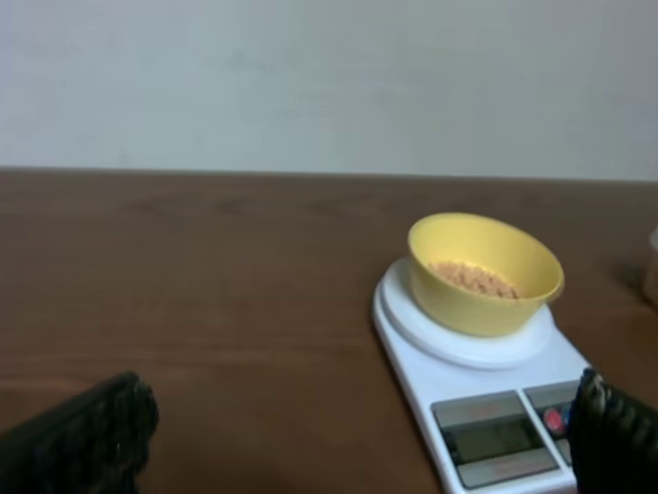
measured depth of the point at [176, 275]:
40.0 cm.
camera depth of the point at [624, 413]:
7.7 cm.
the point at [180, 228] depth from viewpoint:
46.9 cm.
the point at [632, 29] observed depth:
62.1 cm.
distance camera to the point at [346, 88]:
57.9 cm.
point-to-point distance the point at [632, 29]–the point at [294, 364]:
69.3 cm.
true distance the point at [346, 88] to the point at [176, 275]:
33.0 cm.
